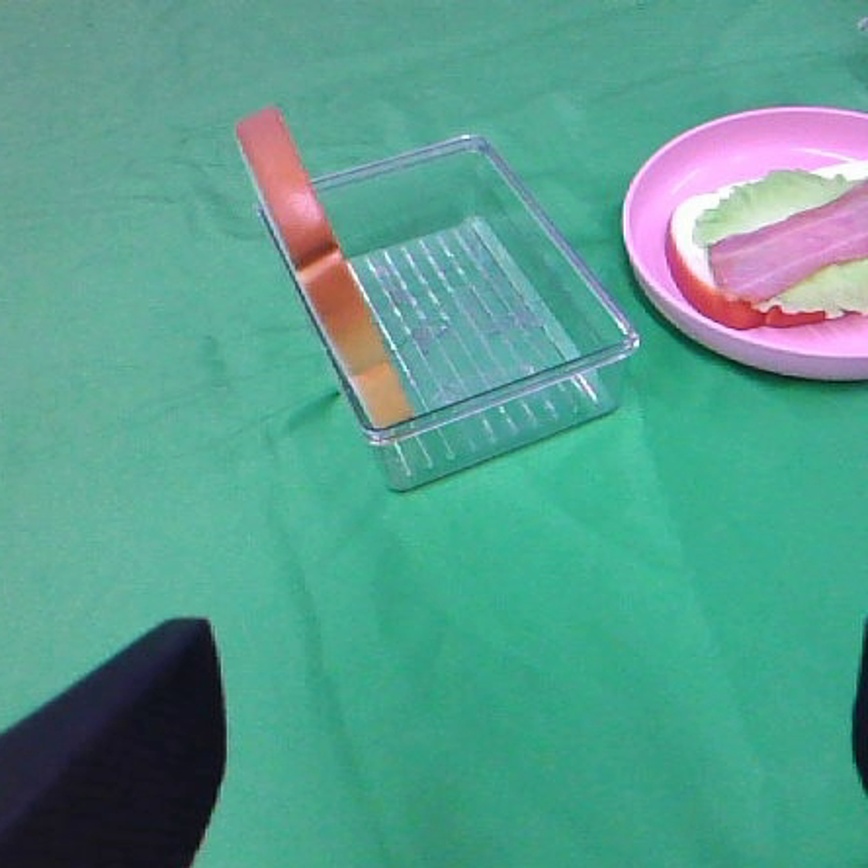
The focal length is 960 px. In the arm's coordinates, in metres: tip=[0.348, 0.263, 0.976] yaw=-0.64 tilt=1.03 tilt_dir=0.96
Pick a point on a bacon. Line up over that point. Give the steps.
Bacon: pixel (763, 262)
Spot straight below the gripper: below the picture
Error right in the picture ≈ 0.111 m
Error up in the picture ≈ 0.323 m
Picture right, in the arm's axes = (cos(yaw), sin(yaw)) = (cos(-0.64), sin(-0.64)) = (0.802, -0.597)
Picture up, in the arm's axes = (-sin(yaw), cos(yaw)) = (0.597, 0.802)
Move = error right × picture right + error up × picture up = 0.111 × (0.802, -0.597) + 0.323 × (0.597, 0.802) = (0.282, 0.193) m
Target = tip + move = (0.348, 0.263) + (0.282, 0.193) = (0.630, 0.456) m
Length of the move = √(0.282² + 0.193²) = 0.342 m
Lined up before the move (within 0.02 m)? 0.342 ≥ 0.02, so no
